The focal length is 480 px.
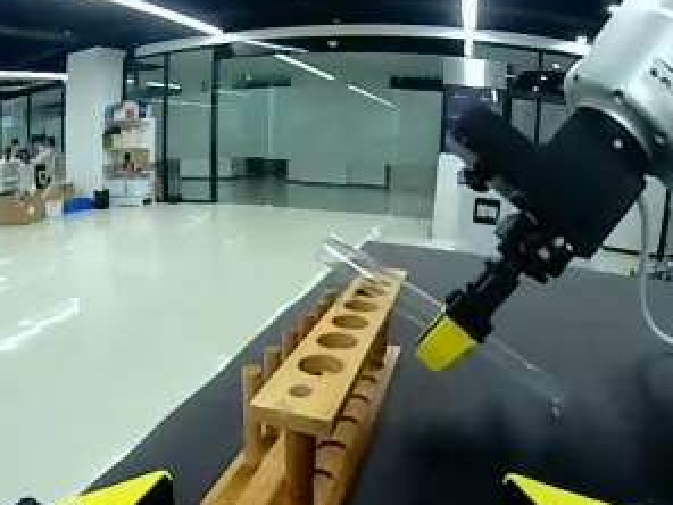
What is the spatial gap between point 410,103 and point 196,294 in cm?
368.7

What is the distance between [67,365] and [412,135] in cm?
466.1

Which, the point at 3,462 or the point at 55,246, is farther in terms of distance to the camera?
the point at 55,246

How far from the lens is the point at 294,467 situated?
209mm

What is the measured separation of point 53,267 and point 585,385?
4240 millimetres

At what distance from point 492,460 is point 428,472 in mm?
46

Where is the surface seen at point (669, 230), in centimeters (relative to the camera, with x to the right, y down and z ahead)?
(327.1, -30.8, 391.1)

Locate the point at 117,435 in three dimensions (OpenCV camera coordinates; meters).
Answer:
(-0.849, 0.675, 1.596)

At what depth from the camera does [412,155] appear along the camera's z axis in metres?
5.709

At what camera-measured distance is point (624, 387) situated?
1.254ft

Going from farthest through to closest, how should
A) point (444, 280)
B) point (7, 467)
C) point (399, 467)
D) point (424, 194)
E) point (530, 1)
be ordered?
point (424, 194)
point (530, 1)
point (7, 467)
point (444, 280)
point (399, 467)

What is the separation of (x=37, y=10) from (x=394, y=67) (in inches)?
171.16

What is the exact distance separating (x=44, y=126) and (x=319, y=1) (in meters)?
4.375

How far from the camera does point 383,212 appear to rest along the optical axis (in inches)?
210.98

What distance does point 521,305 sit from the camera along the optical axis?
2.060 ft

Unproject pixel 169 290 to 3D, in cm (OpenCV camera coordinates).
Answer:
(-118.3, 24.6, 324.1)

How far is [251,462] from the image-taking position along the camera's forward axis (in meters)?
0.250

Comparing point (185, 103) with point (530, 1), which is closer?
point (530, 1)

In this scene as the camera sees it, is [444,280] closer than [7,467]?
Yes

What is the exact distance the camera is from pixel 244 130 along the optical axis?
5.979 meters

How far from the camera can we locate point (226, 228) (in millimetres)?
4739

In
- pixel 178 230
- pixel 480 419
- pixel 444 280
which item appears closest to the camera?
pixel 480 419

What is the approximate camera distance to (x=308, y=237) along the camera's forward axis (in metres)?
4.479
